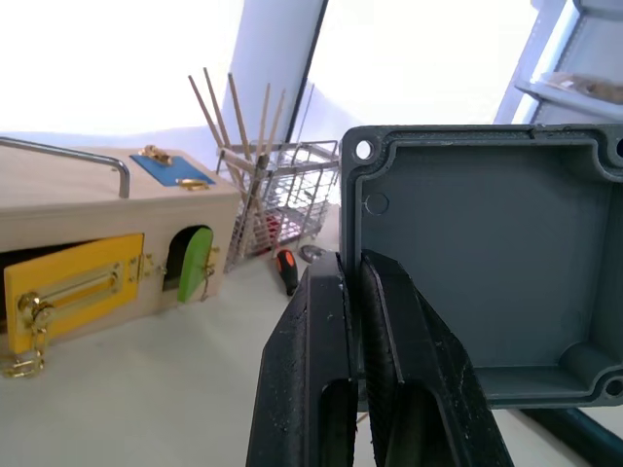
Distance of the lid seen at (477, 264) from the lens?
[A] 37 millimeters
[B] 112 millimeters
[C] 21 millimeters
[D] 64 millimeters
B
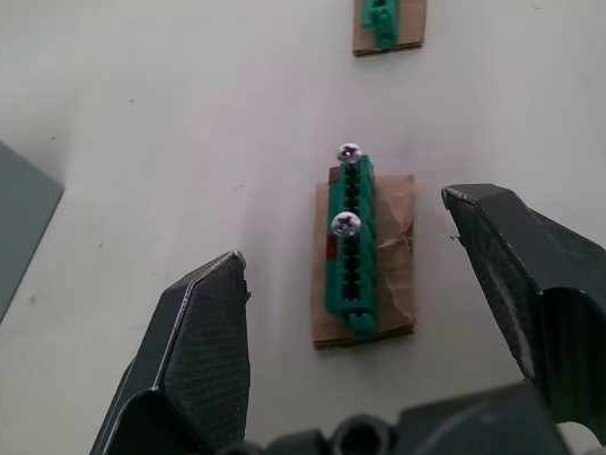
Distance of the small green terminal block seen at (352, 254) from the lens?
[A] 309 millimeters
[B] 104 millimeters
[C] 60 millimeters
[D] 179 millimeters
B
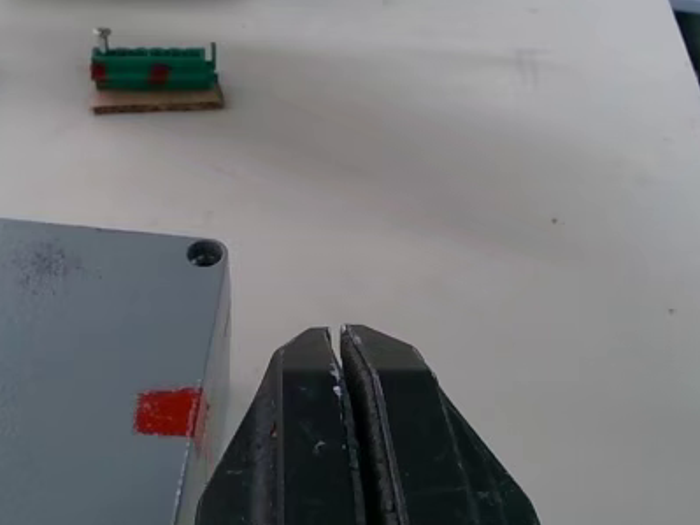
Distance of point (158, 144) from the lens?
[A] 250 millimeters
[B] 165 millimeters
A
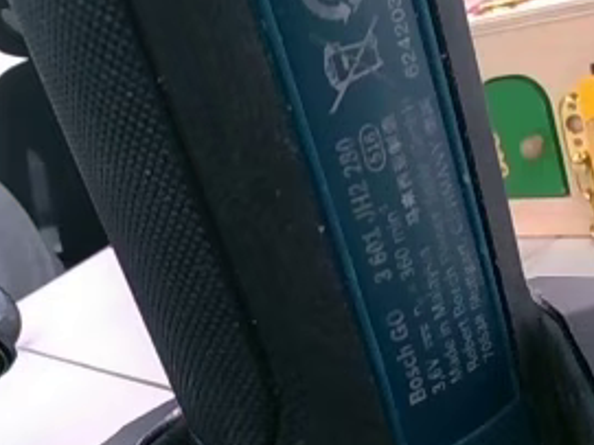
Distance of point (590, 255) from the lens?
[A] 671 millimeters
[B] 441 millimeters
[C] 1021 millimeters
B
